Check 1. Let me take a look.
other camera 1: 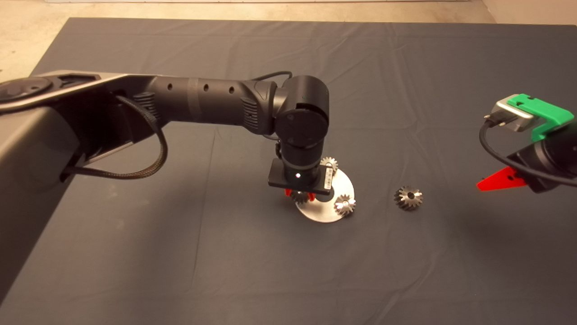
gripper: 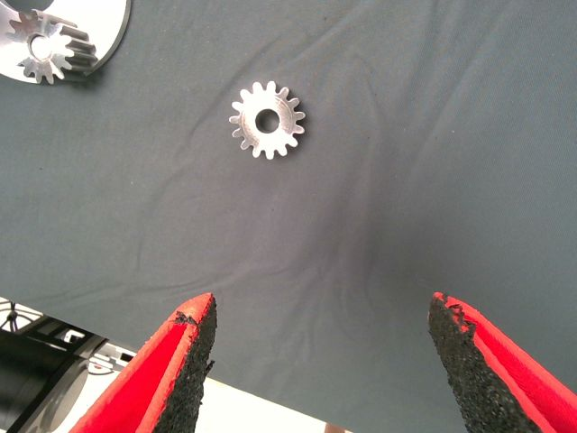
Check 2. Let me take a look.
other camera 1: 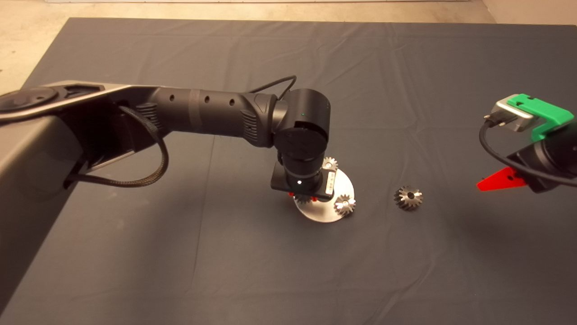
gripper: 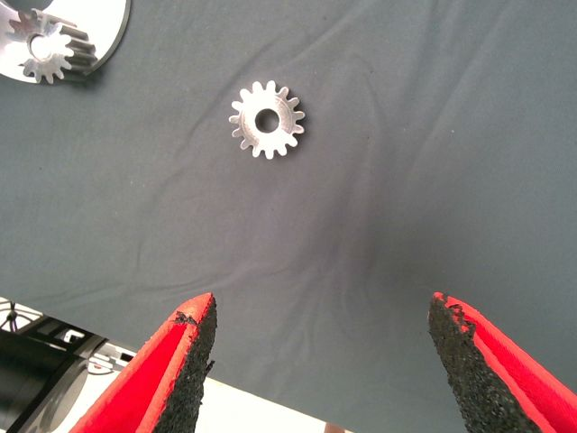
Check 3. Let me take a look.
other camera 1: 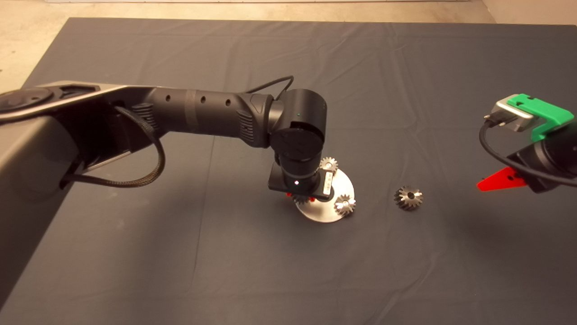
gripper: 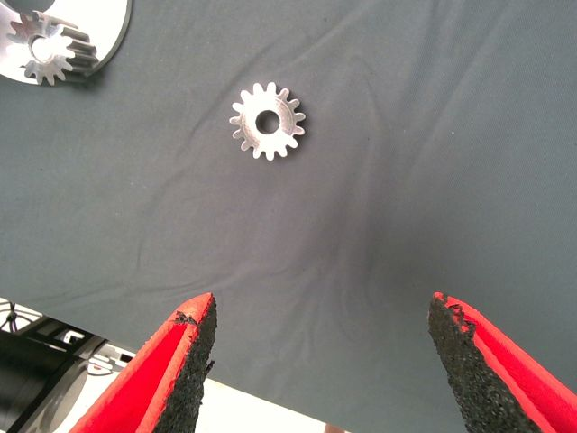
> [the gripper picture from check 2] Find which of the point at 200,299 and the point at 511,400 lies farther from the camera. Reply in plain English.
The farther one is the point at 200,299.
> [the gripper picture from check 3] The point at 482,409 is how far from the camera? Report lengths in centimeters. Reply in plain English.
It's roughly 7cm from the lens.
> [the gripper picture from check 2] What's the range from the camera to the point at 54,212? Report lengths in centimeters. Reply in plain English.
28cm or so.
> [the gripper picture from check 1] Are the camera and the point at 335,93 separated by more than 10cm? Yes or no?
Yes.
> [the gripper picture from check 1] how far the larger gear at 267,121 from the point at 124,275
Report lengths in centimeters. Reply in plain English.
I get 18cm.
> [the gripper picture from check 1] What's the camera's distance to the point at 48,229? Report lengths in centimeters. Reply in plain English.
Roughly 29cm.
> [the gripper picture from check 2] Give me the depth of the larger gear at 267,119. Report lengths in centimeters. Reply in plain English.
It's roughly 25cm from the lens.
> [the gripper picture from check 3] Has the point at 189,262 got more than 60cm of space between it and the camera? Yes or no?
No.
